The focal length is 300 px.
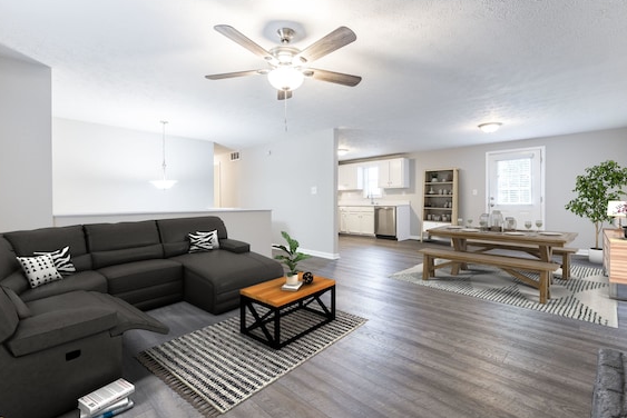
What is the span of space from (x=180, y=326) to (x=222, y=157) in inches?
257

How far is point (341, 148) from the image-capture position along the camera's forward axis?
24.0 ft

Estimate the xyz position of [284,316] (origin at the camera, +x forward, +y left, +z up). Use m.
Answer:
(2.86, 0.28, -1.01)

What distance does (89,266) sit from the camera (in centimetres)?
311

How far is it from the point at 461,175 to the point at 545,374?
19.7 feet

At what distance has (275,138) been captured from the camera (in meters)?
6.30

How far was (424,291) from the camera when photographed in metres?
3.62

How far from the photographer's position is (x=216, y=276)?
9.70 ft

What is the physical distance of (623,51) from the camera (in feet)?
8.24

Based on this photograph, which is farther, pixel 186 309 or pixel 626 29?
pixel 186 309

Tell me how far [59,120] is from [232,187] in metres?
3.90

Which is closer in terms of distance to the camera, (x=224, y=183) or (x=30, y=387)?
(x=30, y=387)

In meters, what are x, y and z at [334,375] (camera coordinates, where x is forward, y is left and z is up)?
(1.96, -0.13, -1.07)

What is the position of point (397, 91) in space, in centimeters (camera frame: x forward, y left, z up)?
(355, -100, 141)

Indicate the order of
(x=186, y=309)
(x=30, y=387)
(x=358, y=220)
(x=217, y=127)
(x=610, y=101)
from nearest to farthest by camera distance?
(x=30, y=387) → (x=186, y=309) → (x=610, y=101) → (x=217, y=127) → (x=358, y=220)

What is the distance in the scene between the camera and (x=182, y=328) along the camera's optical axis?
8.70 feet

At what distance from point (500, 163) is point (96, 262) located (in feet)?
24.8

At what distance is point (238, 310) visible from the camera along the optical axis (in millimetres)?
3028

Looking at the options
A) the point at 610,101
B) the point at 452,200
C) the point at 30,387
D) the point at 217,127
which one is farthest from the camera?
the point at 452,200

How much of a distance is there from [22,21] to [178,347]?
274 cm

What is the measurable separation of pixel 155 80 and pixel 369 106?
2.65 metres

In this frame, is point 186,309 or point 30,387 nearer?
point 30,387

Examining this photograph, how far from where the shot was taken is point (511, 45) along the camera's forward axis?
2434mm
